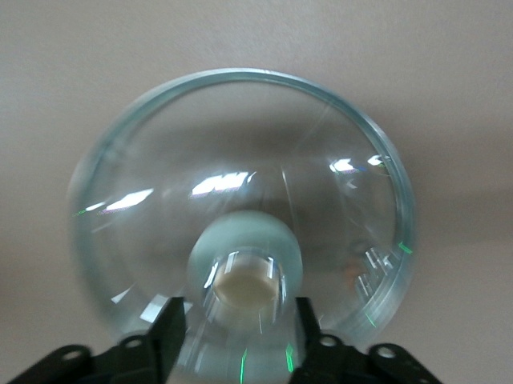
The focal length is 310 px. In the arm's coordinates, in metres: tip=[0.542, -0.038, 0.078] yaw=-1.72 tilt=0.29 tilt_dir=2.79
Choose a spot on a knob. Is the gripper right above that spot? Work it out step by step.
Knob: pixel (248, 280)
Going straight down, the gripper lands at: (239, 312)
Offset right in the image ~ 0.005 m
Offset up in the image ~ 0.014 m
Image right, in the arm's axes = (cos(yaw), sin(yaw)) = (cos(-1.72), sin(-1.72)) = (-0.149, -0.989)
Image up, in the arm's axes = (-sin(yaw), cos(yaw)) = (0.989, -0.149)
Move = offset right * image right + offset up * image up = 0.005 * (-0.149, -0.989) + 0.014 * (0.989, -0.149) = (0.013, -0.007) m
Target = tip + move = (0.542, -0.038) + (0.013, -0.007) = (0.555, -0.045) m
Distance to move = sqrt(0.013**2 + (-0.007)**2) = 0.015 m
Lined up (within 0.02 m)? 0.015 < 0.02, so yes
